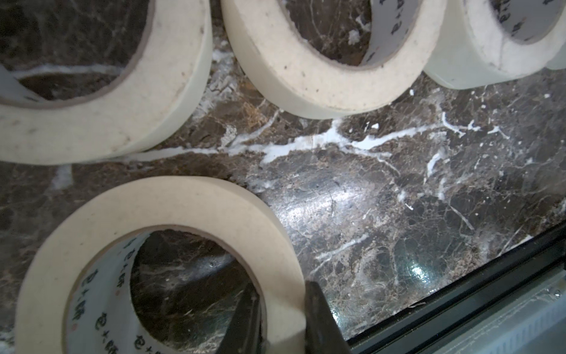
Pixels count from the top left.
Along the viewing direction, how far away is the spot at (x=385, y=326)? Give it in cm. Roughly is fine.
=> From the lens, the spot at (x=385, y=326) is about 19 cm away.
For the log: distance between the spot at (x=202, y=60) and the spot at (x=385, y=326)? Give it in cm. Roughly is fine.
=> The distance separating the spot at (x=202, y=60) and the spot at (x=385, y=326) is roughly 24 cm.
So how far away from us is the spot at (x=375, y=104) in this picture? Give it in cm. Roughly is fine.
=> The distance between the lens and the spot at (x=375, y=104) is 11 cm.
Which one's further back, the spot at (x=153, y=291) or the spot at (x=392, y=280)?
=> Given the spot at (x=153, y=291) and the spot at (x=392, y=280), the farther one from the lens is the spot at (x=392, y=280).
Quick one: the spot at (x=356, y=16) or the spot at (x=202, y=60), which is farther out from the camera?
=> In this photo, of the spot at (x=202, y=60) and the spot at (x=356, y=16), the more distant one is the spot at (x=356, y=16).
